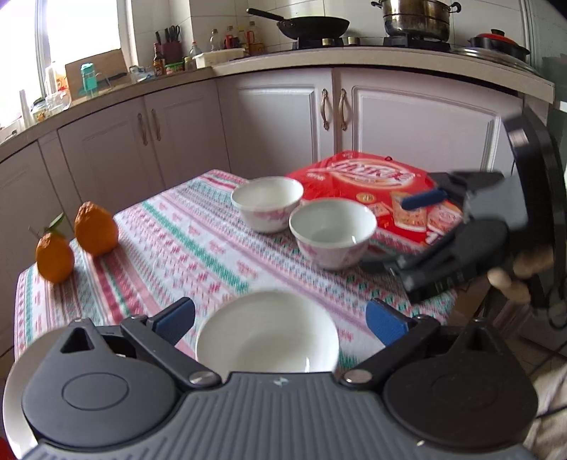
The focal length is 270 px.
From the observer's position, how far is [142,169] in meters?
0.985

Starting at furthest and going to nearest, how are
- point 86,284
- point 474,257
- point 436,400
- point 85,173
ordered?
point 85,173, point 86,284, point 474,257, point 436,400

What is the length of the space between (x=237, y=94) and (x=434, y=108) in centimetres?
81.1

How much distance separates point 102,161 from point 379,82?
1.016 m

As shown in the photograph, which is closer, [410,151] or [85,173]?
[410,151]

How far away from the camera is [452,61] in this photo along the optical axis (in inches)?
16.70

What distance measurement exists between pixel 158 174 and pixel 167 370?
1156 millimetres

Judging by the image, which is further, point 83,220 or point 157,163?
point 157,163

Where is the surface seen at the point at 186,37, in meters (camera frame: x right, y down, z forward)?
(-0.524, -1.119, 1.087)

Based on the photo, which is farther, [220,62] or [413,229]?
[220,62]

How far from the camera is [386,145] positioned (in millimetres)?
733

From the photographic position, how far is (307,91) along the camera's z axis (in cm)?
79.7

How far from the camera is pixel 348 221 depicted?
13.94 inches

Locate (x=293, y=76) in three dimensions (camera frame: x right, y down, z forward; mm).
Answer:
(45, -562, 797)

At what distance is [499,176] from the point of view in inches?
6.92

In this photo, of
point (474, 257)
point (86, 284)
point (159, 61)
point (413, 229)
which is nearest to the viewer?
point (474, 257)

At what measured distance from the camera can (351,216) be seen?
35.1 cm

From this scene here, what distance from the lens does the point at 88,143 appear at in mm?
756

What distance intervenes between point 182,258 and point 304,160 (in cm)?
73.1

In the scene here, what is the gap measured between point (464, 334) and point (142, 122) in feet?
3.786

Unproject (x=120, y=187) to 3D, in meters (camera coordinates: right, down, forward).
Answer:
(-0.663, -0.212, 0.934)

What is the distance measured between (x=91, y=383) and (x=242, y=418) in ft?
0.128

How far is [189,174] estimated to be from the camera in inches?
46.17
